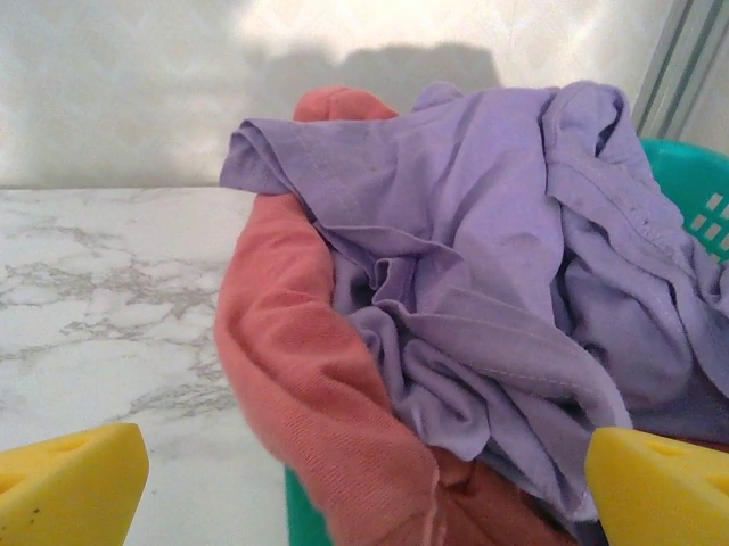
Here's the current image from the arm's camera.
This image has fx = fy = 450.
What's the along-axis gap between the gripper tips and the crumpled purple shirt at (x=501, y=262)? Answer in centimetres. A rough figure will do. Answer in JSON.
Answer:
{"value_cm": 10}
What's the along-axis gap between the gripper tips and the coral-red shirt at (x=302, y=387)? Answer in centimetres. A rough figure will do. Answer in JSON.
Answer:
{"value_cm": 2}
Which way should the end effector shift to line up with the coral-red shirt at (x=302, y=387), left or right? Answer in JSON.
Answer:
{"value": "left"}
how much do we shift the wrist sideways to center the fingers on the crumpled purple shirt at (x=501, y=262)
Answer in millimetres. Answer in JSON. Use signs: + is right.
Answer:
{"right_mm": 54}
